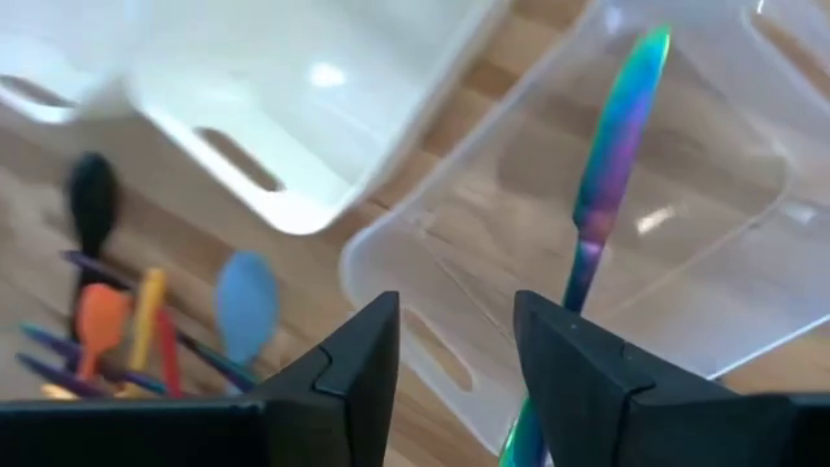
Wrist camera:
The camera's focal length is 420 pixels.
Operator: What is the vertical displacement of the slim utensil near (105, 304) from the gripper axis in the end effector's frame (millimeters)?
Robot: down: 120
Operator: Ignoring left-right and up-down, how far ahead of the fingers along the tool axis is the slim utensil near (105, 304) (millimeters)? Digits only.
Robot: 204
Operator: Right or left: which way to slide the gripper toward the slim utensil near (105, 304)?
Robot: left
